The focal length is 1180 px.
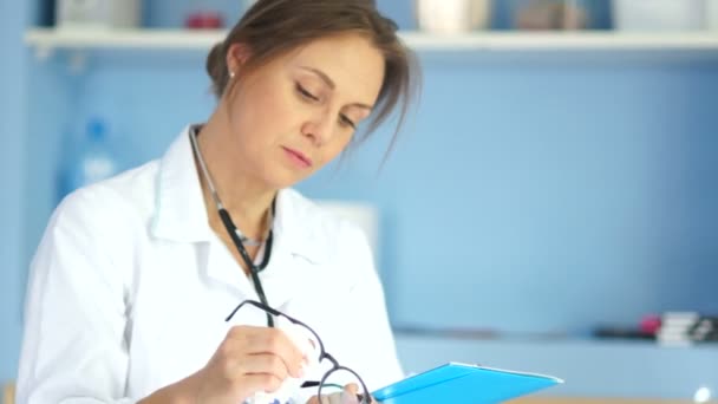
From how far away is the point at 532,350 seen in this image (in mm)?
2623

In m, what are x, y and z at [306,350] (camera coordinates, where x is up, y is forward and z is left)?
(-0.17, 1.32, 0.06)

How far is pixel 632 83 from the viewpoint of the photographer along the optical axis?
287 cm

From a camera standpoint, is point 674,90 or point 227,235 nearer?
point 227,235

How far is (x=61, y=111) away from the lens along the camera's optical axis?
2904mm

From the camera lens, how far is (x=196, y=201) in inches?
64.4

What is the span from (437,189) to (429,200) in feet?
0.11

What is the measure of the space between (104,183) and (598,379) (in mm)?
1413

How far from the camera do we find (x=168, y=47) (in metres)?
2.75

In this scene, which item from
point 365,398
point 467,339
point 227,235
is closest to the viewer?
point 365,398

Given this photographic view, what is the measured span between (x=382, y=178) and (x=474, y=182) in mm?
227

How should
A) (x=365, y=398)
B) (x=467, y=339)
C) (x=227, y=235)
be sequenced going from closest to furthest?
(x=365, y=398) → (x=227, y=235) → (x=467, y=339)

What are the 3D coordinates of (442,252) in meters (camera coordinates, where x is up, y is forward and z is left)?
(-0.12, 2.91, -0.21)

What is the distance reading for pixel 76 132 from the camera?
297cm

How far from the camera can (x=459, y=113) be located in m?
2.91

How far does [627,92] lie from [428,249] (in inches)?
24.3

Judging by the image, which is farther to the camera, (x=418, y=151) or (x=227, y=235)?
(x=418, y=151)

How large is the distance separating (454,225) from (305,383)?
1422 mm

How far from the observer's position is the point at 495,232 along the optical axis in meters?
2.89

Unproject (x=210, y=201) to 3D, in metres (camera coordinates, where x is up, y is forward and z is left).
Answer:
(0.00, 1.68, 0.21)

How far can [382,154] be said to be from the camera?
9.57 feet

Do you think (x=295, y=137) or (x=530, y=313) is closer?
(x=295, y=137)

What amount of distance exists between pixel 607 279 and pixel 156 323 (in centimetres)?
158
